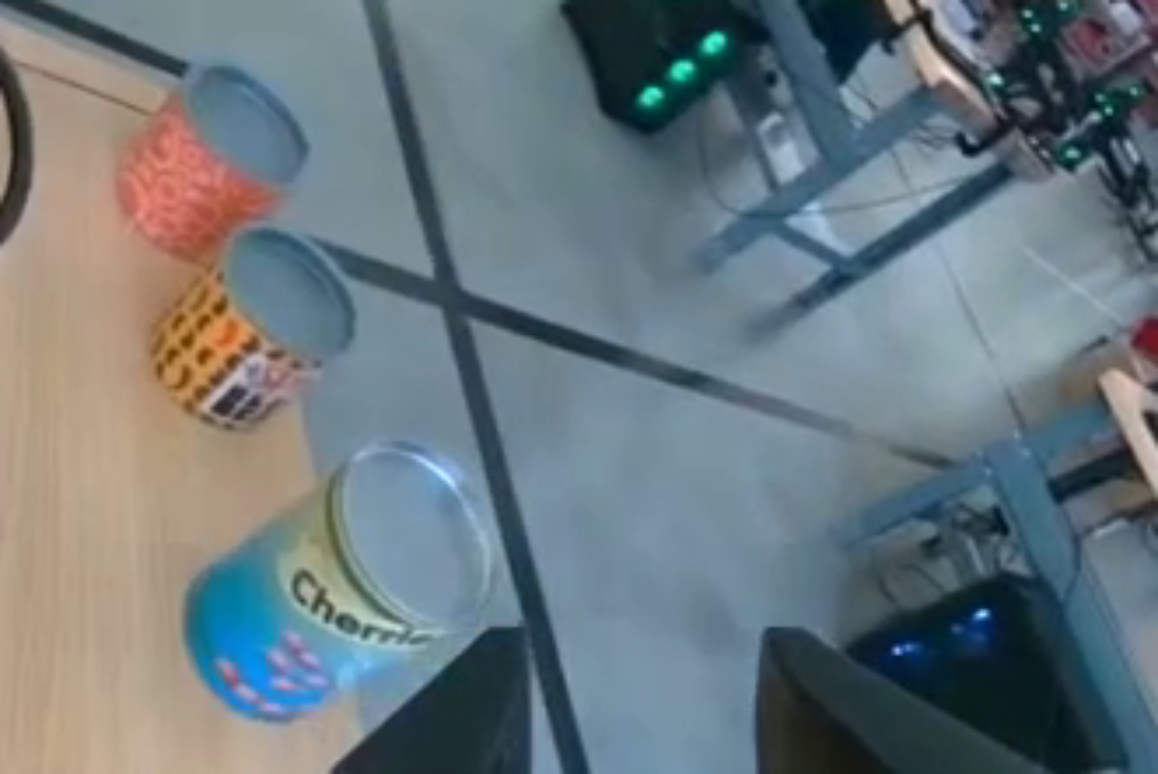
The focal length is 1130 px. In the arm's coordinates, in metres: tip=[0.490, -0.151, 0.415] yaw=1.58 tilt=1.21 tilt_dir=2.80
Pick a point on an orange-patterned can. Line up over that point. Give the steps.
Orange-patterned can: pixel (257, 327)
Going straight down, the gripper lands: below the picture
Offset right in the picture ~ 0.041 m
Offset up in the picture ~ 0.265 m
Picture right, in the arm's axes = (cos(yaw), sin(yaw)) = (cos(1.58), sin(1.58)) = (-0.009, 1.000)
Picture up, in the arm's axes = (-sin(yaw), cos(yaw)) = (-1.000, -0.009)
Move = offset right * picture right + offset up * picture up = 0.041 * (-0.009, 1.000) + 0.265 * (-1.000, -0.009) = (-0.265, 0.039) m
New position = tip + move = (0.490, -0.151) + (-0.265, 0.039) = (0.225, -0.112) m
Distance to move = sqrt((-0.265)**2 + 0.039**2) = 0.268 m
Lined up before the move (within 0.02 m)? 0.268 >= 0.02, so no
